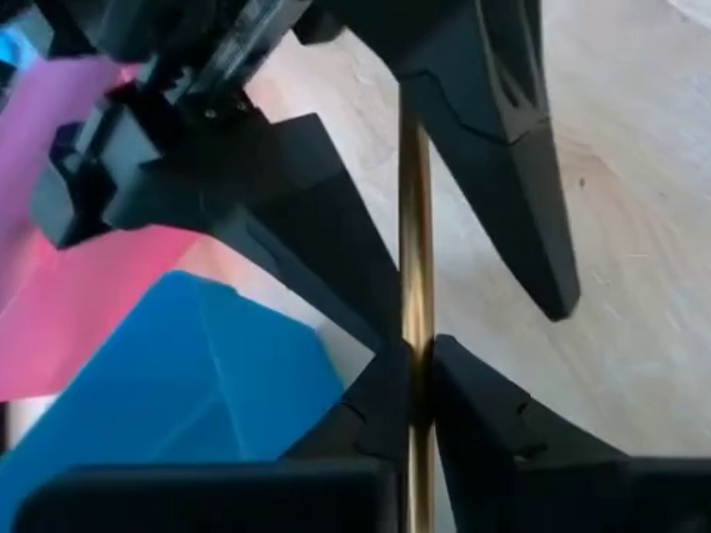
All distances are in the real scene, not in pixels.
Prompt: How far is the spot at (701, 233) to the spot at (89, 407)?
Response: 24.2 cm

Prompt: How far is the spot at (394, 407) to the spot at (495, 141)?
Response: 4.4 cm

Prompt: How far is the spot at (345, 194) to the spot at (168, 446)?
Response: 19.8 cm

